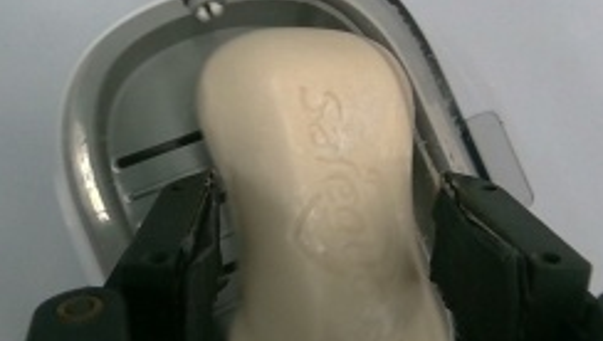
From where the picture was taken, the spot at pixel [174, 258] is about 7.1 cm away.
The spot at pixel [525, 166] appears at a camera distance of 18.2 cm.
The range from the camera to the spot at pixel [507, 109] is 18.3 cm.
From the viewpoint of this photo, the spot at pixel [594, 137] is 18.7 cm away.
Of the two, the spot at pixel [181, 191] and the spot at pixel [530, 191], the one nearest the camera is the spot at pixel [181, 191].
